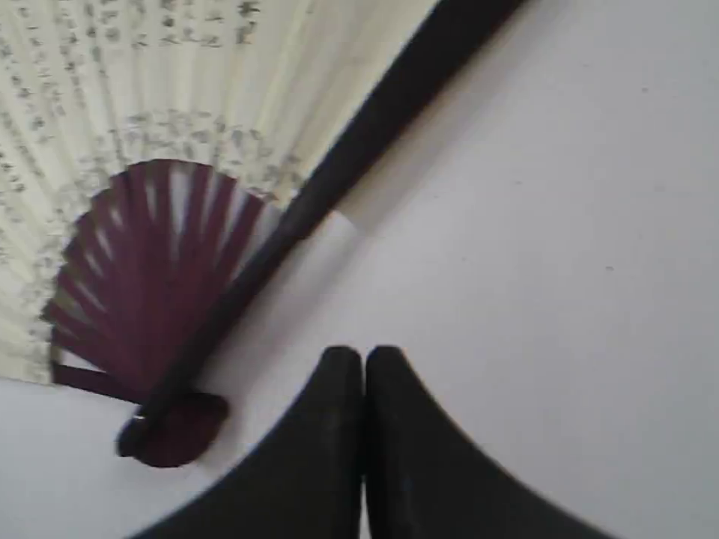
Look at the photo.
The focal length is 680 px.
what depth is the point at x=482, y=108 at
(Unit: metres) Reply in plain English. The distance from the camera to the point at x=482, y=108 is 0.217 metres.
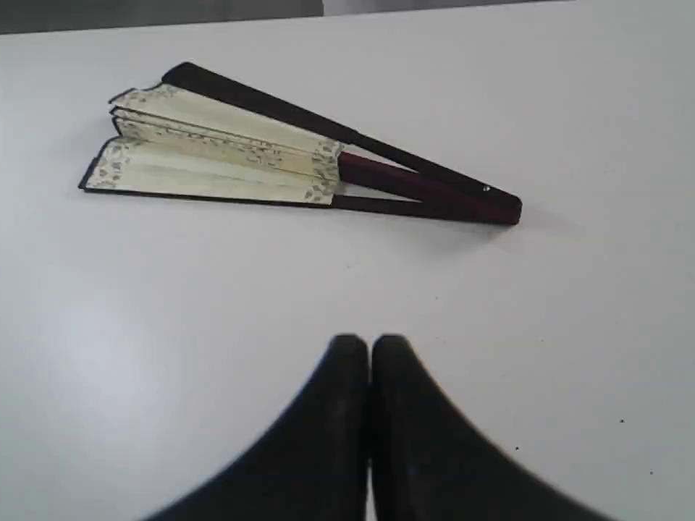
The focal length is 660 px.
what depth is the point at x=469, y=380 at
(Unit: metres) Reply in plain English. The distance from the camera to the point at x=469, y=380 is 0.395 metres.
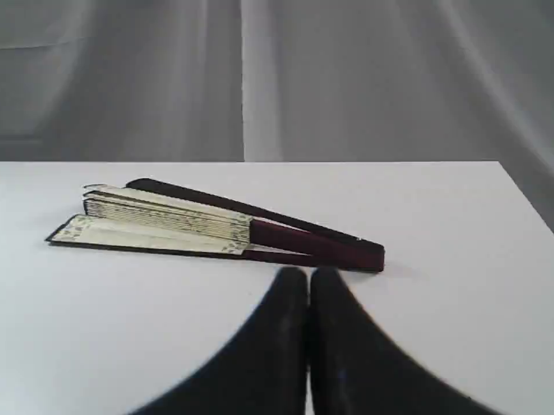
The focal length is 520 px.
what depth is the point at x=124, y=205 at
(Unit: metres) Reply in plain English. The distance from the camera to the point at x=124, y=205 is 0.564 metres.
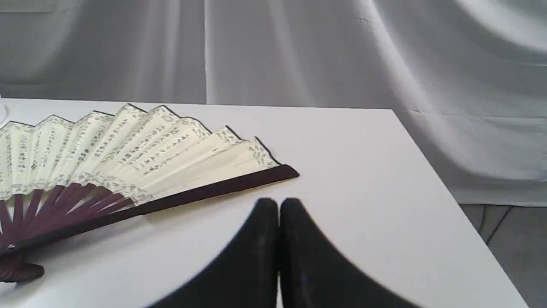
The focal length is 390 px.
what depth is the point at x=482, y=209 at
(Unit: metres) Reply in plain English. The distance from the camera to the point at x=482, y=209 is 1.673 metres.
